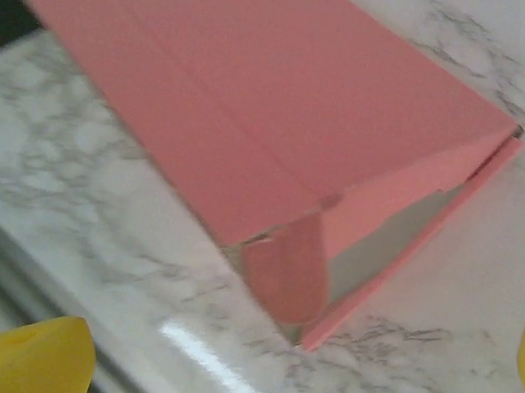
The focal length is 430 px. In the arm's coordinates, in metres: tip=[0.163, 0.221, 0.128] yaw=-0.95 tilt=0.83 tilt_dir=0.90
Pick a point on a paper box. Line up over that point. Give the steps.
Paper box: pixel (281, 96)
Where the gripper would land: (379, 339)
Error right in the picture ≈ -0.012 m
Error up in the picture ≈ 0.070 m
Picture right, in the arm's axes = (cos(yaw), sin(yaw)) = (cos(-0.95), sin(-0.95)) = (0.582, -0.813)
Picture up, in the arm's axes = (-sin(yaw), cos(yaw)) = (0.813, 0.582)
Move = error right × picture right + error up × picture up = -0.012 × (0.582, -0.813) + 0.070 × (0.813, 0.582) = (0.050, 0.050) m
Target = tip + move = (0.163, 0.221) + (0.050, 0.050) = (0.213, 0.271) m
Distance to move = √(0.050² + 0.050²) = 0.071 m
Lined up before moving (within 0.02 m)? 0.071 ≥ 0.02, so no
